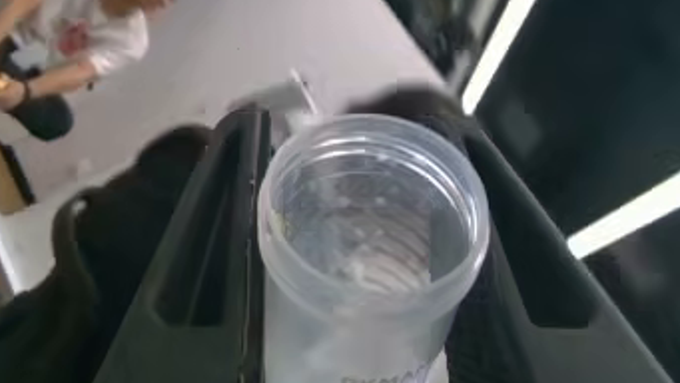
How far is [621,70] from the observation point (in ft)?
13.062

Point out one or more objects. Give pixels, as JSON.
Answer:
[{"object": "tube", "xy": [365, 264]}]

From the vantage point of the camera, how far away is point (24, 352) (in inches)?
26.34

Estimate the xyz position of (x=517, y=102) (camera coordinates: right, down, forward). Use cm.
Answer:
(129.4, -65.6, 482.3)

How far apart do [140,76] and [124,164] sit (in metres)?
0.495

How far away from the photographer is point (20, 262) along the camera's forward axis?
1.836 metres

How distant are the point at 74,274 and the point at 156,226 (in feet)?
0.322

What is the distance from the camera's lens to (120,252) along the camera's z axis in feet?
2.272

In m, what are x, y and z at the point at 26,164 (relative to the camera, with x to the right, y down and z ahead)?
(-1.665, -0.142, 3.323)

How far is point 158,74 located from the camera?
344.7 cm

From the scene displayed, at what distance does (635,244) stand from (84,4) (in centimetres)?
393.1

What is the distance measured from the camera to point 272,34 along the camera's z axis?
11.593 feet

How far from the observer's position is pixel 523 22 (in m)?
4.399

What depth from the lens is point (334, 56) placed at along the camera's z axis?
352.1 centimetres

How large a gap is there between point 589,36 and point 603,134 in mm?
672
